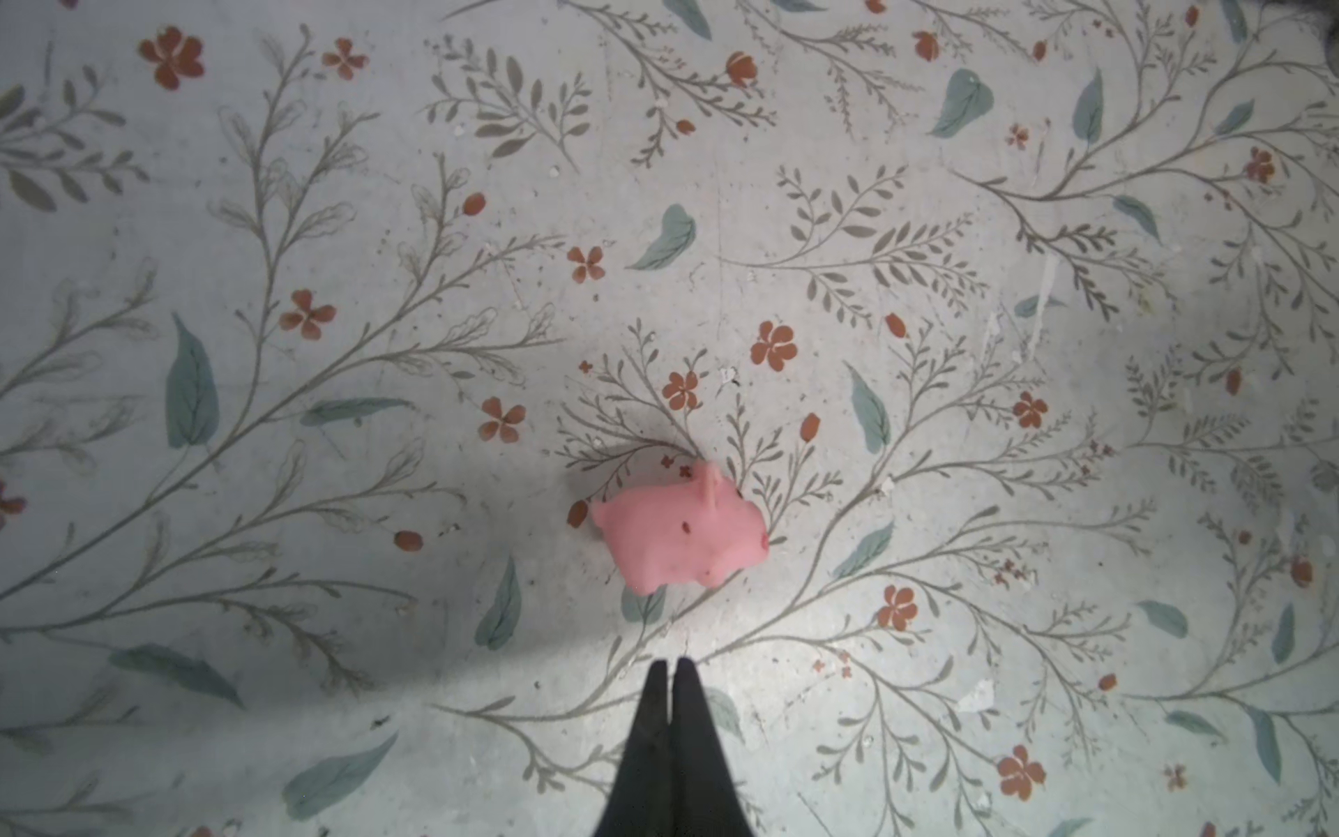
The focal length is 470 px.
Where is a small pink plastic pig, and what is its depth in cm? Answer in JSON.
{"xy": [681, 533], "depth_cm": 12.3}
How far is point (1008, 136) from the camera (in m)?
0.186
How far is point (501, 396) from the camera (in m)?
0.147
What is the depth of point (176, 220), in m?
0.134
